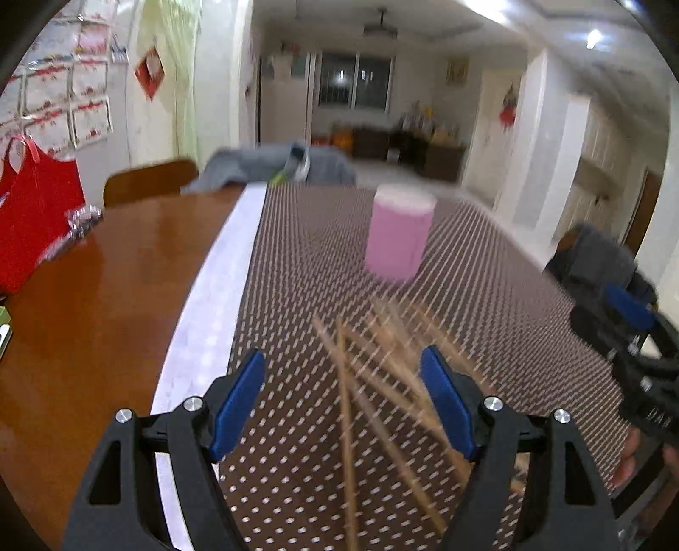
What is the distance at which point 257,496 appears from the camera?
0.137 metres

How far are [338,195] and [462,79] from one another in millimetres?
4270

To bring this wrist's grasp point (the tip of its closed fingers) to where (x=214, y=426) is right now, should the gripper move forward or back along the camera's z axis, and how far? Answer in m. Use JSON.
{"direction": "back", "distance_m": 0.065}

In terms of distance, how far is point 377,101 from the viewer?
387.5cm

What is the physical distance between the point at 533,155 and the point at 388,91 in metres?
2.900

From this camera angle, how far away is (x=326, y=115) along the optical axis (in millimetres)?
3991

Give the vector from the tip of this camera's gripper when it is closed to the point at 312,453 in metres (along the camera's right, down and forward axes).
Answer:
(-0.022, 0.098, 0.042)

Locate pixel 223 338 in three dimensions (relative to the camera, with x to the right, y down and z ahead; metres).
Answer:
(-0.124, 0.058, 0.253)

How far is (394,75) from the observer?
11.615 feet

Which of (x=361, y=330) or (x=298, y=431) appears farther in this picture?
(x=361, y=330)

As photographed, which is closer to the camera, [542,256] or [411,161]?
[542,256]

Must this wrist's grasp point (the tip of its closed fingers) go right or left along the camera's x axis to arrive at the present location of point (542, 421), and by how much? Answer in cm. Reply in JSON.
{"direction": "right", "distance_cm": 7.0}

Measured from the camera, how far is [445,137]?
127.15 inches

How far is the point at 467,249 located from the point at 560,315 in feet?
0.739

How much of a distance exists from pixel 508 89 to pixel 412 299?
3.979 metres

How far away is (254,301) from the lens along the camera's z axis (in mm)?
302

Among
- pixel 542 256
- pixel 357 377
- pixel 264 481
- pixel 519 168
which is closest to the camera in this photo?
pixel 264 481

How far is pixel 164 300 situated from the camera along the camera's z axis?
0.933 ft

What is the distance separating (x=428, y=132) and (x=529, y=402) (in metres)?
4.359

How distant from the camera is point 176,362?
0.716 feet

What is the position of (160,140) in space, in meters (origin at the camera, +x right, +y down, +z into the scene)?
(-1.279, -1.009, 1.310)

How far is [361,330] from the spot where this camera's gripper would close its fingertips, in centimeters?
15.5

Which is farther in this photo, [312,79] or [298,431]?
[312,79]

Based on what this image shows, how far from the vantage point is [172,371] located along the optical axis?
209mm

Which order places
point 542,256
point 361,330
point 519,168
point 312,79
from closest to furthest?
point 361,330, point 542,256, point 519,168, point 312,79

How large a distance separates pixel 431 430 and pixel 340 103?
4.976 metres

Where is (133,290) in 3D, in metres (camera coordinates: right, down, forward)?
(-0.300, 0.009, 0.291)
